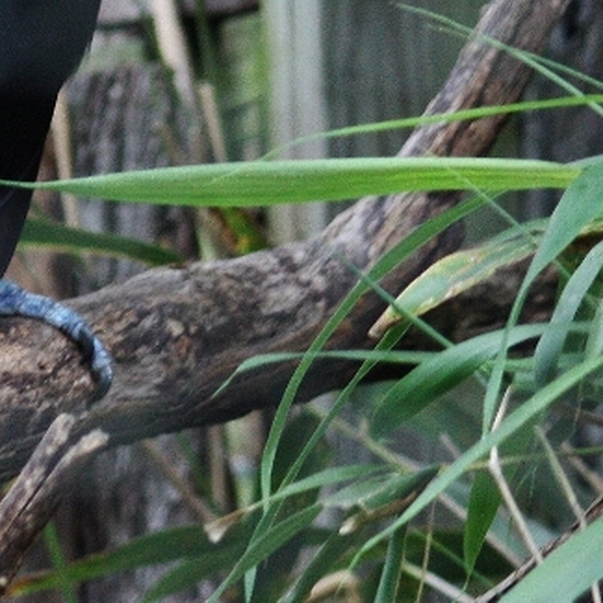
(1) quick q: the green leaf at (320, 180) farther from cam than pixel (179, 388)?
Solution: Nope
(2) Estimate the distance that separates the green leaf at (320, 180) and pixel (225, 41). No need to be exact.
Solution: 49 centimeters
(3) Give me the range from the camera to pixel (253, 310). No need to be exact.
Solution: 115 centimeters
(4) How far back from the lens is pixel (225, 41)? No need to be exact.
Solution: 143 centimeters
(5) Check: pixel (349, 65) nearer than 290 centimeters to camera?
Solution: Yep
